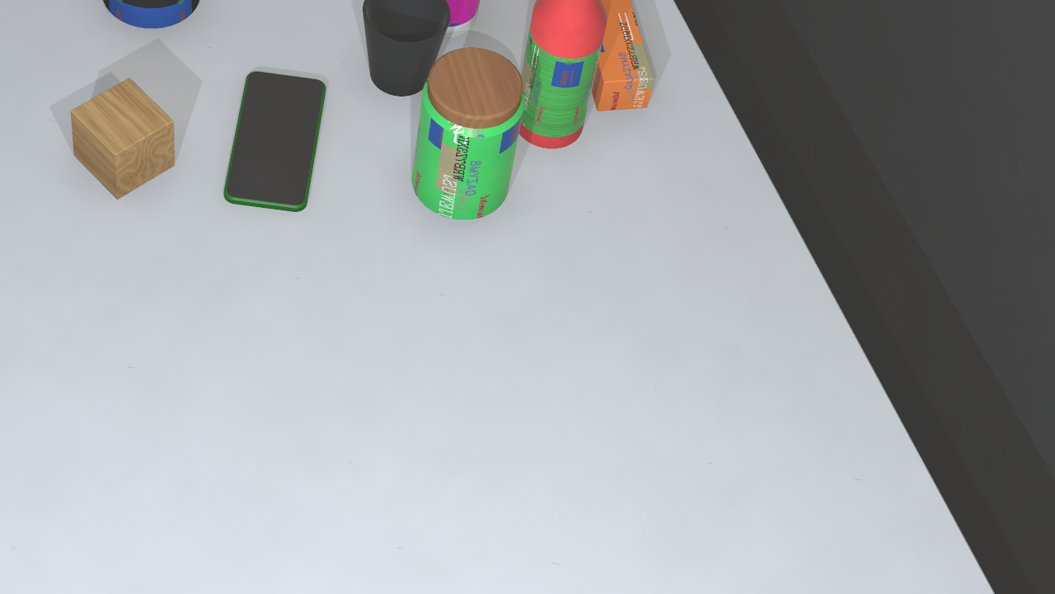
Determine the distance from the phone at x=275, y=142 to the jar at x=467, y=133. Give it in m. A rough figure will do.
0.2m

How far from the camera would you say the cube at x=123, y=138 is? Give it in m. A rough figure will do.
1.7m

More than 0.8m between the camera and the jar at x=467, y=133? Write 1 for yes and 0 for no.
1

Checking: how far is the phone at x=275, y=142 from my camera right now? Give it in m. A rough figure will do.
1.8m

